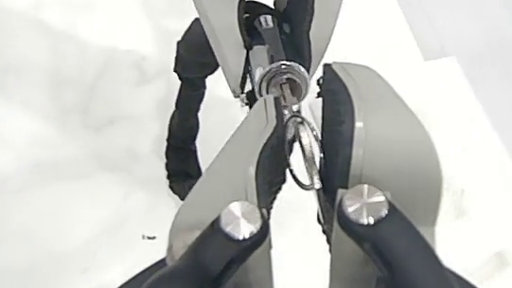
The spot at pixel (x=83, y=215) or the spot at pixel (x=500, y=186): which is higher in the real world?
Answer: the spot at pixel (x=500, y=186)
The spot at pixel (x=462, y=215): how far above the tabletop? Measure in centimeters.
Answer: 3 cm
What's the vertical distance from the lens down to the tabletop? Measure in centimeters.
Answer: 45 cm
